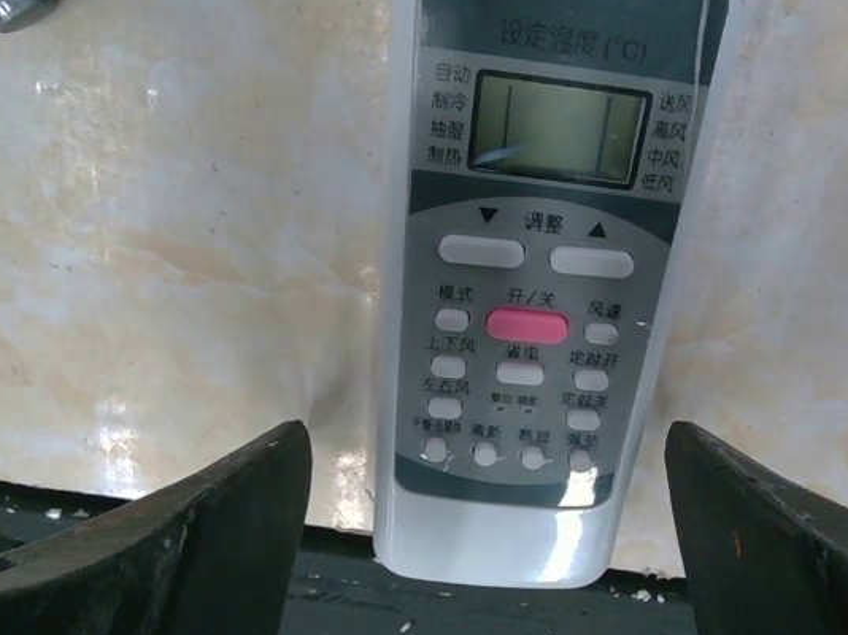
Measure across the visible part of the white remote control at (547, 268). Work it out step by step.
True size ~ 4.9 cm
Opposite edges: (388, 264), (670, 272)
Size in the image = sqrt((670 - 388)**2 + (272 - 264)**2) = 282 px
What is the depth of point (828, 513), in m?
0.095
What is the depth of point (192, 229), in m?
0.132
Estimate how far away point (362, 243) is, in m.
0.134
